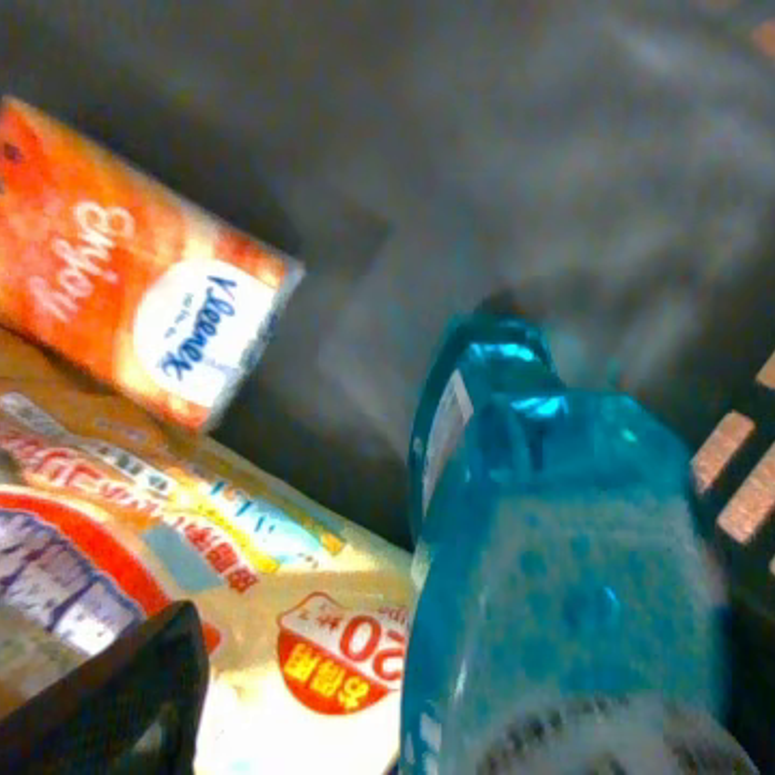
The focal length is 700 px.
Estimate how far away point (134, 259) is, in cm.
16.4
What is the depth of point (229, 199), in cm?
19.0
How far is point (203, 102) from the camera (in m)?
0.184
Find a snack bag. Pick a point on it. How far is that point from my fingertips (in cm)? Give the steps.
Where the fingertips would meet: pixel (451, 636), depth ≈ 9.5 cm
Snack bag: pixel (85, 259), depth ≈ 16.3 cm
Ahead = object depth - fingertip depth = 16.3 - 9.5 = 6.8 cm
Right of the fingertips ≈ -8.7 cm
Down from the fingertips ≈ -6.4 cm
Straight-line distance = sqrt(ahead^2 + right^2 + down^2) = sqrt(6.8^2 + (-8.7)^2 + (-6.4)^2) = 12.8 cm
